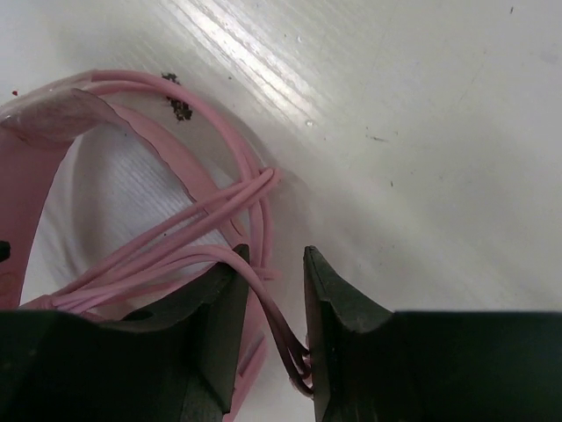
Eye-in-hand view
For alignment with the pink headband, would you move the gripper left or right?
Left
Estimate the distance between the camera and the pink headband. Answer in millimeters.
180 mm
